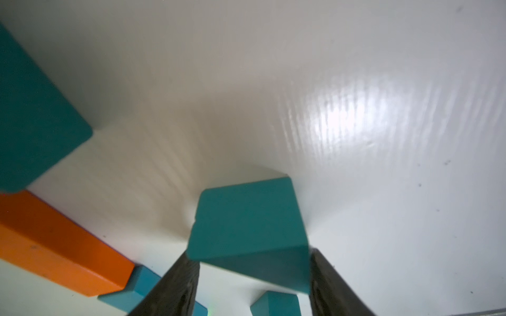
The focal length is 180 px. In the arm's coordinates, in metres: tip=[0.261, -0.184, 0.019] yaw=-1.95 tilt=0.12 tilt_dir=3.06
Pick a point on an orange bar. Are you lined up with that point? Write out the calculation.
Orange bar: pixel (44, 244)
Where the gripper would land: (252, 238)
Gap right in the image ~ -0.093 m
Gap up in the image ~ 0.021 m, after correcting for the viewing angle (in raw pixels, the point is below the landing spot)
Image right, in the arm's axes = (cos(yaw), sin(yaw)) = (cos(-1.95), sin(-1.95)) = (-0.370, -0.929)
Image up, in the arm's axes = (-sin(yaw), cos(yaw)) = (0.929, -0.370)
Move = gap right * image right + gap up * image up = -0.093 * (-0.370, -0.929) + 0.021 * (0.929, -0.370) = (0.054, 0.079) m
Target = tip + move = (0.261, -0.184) + (0.054, 0.079) = (0.315, -0.105) m
Length of the move = sqrt(0.054**2 + 0.079**2) = 0.096 m
Lined up (within 0.02 m)? 0.096 >= 0.02, so no
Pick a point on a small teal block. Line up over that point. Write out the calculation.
Small teal block: pixel (275, 303)
Where the gripper would land: (252, 238)
Gap right in the image ~ 0.017 m
Gap up in the image ~ -0.076 m
Image right, in the arm's axes = (cos(yaw), sin(yaw)) = (cos(-1.95), sin(-1.95)) = (-0.370, -0.929)
Image up, in the arm's axes = (-sin(yaw), cos(yaw)) = (0.929, -0.370)
Move = gap right * image right + gap up * image up = 0.017 * (-0.370, -0.929) + (-0.076) * (0.929, -0.370) = (-0.077, 0.012) m
Target = tip + move = (0.261, -0.184) + (-0.077, 0.012) = (0.184, -0.172) m
Length of the move = sqrt((-0.077)**2 + 0.012**2) = 0.078 m
Lined up before the move (within 0.02 m)? 0.078 >= 0.02, so no
